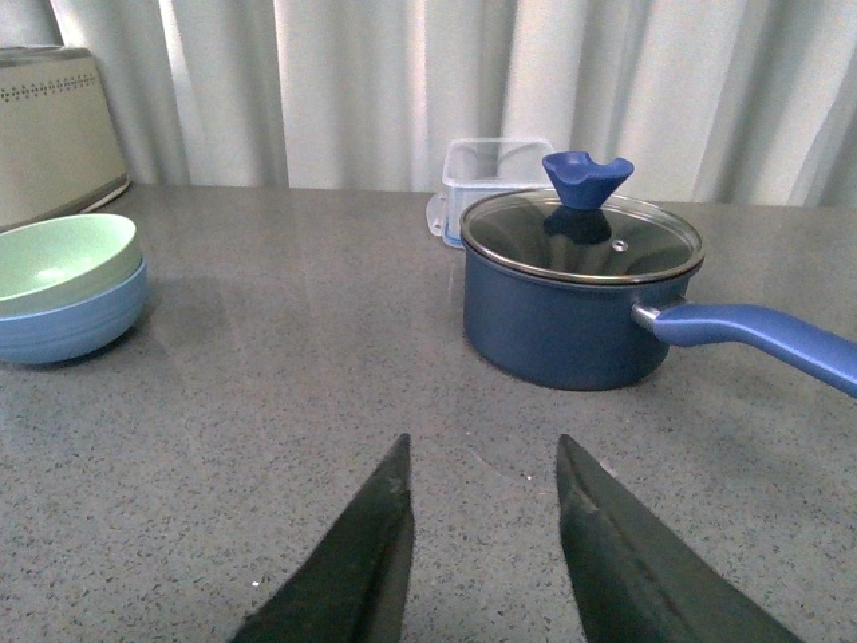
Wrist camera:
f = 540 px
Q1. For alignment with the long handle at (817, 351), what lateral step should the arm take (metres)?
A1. 0.170 right

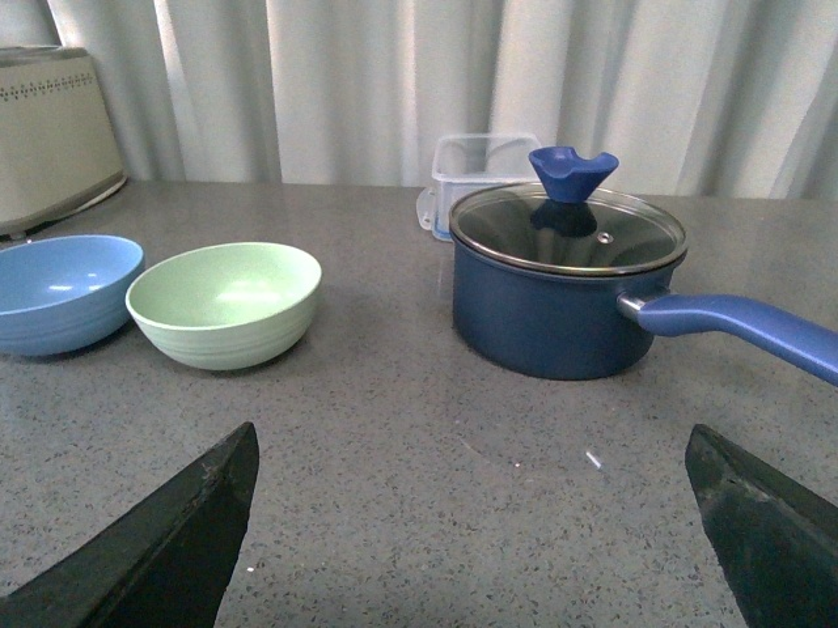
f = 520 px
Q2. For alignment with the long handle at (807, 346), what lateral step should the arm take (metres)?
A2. 0.172 right

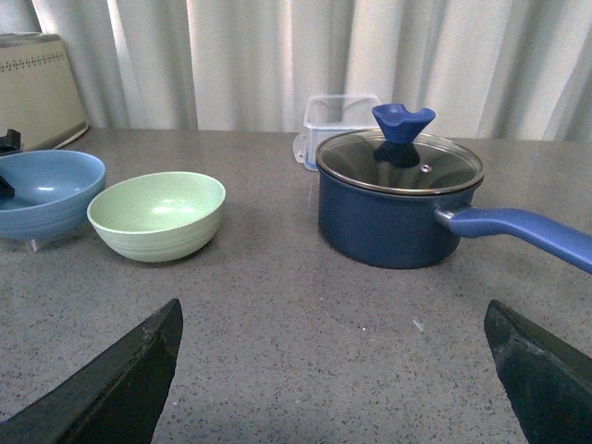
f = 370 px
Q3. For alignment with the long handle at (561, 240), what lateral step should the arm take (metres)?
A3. 0.170 right

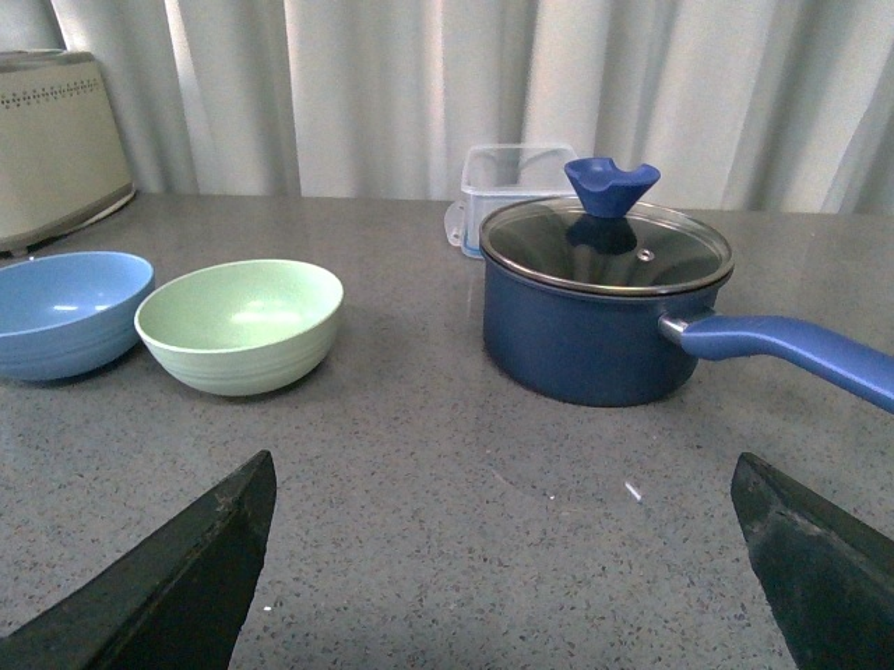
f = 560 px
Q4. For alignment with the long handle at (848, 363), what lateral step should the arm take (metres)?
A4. 0.170 right

